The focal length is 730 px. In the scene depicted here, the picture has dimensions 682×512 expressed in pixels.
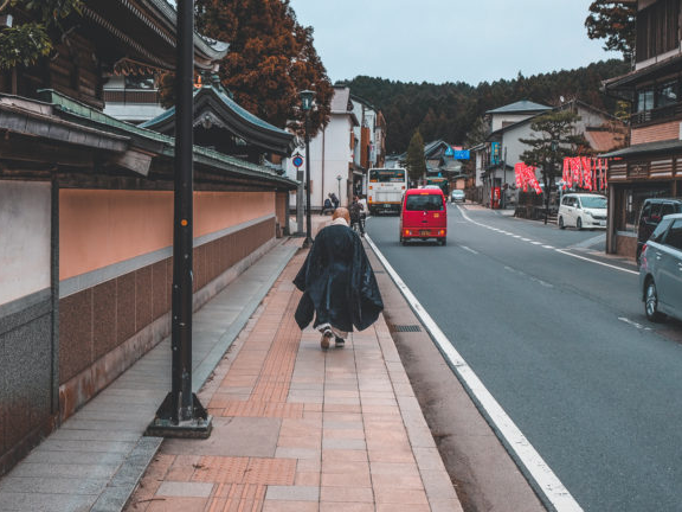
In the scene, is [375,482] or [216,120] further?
[216,120]

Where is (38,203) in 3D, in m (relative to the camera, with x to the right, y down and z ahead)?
(-2.22, -0.39, 5.30)

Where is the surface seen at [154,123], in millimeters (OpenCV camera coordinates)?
(-4311, -3050, 16718)

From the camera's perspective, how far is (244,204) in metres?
18.5

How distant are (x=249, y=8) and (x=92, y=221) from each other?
2426 centimetres

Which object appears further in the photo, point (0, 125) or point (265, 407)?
point (265, 407)

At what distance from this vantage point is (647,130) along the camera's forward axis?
26053 millimetres

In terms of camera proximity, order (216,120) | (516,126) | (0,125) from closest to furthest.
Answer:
1. (0,125)
2. (216,120)
3. (516,126)

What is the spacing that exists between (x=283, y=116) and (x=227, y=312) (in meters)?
20.0

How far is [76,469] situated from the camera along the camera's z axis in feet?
16.0

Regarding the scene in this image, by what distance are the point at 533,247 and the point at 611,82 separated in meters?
6.73

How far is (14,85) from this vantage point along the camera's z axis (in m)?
8.45

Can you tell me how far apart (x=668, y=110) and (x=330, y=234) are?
1945cm

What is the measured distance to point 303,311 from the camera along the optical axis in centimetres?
923

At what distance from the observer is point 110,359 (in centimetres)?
716

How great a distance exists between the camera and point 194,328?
10.3 metres

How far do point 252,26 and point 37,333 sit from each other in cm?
2594

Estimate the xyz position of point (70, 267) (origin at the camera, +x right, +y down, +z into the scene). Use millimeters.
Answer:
(-2259, 94, 6024)

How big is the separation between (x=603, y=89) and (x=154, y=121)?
1887cm

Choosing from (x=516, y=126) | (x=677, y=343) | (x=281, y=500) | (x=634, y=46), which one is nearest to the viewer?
(x=281, y=500)

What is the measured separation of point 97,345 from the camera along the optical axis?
6.73 metres

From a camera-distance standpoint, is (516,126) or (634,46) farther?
(516,126)

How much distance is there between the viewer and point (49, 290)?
5.49 m
